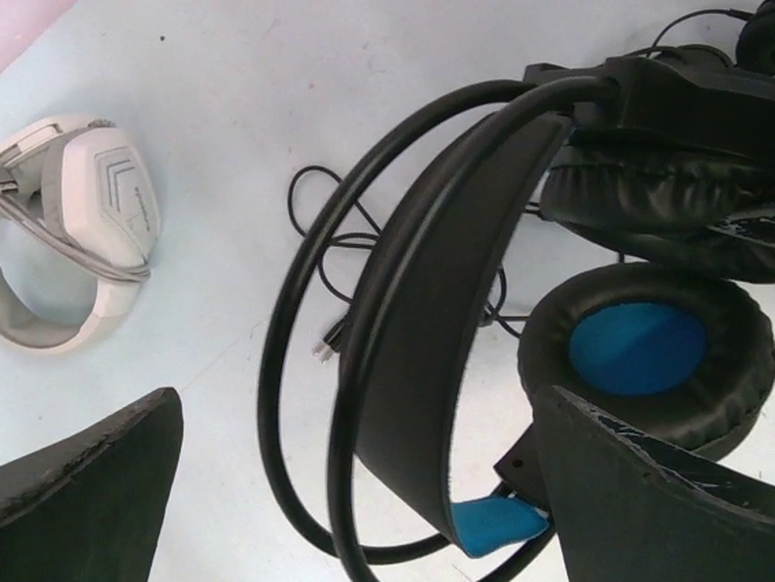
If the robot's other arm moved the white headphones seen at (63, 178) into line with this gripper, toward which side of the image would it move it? Right.
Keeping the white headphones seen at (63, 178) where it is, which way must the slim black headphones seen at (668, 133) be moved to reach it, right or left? Left.
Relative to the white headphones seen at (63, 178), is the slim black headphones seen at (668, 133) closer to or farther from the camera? Closer.
